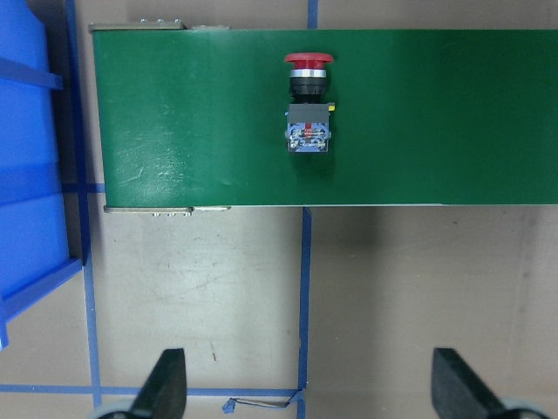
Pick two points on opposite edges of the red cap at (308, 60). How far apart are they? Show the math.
Actual size ~ 4.1 cm
Edges: (284, 60), (333, 60)
Size in the image = 333 - 284 = 49 px
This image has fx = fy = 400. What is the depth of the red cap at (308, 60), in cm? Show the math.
Depth = focal length * actual size / size in the image = 400 * 4.1 / 49 = 33.5 cm
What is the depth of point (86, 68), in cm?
40.8
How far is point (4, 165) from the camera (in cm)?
33.3
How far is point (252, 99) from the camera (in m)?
0.349
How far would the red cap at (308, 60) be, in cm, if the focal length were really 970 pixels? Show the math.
Depth = focal length * actual size / size in the image = 970 * 4.1 / 49 = 81.2 cm
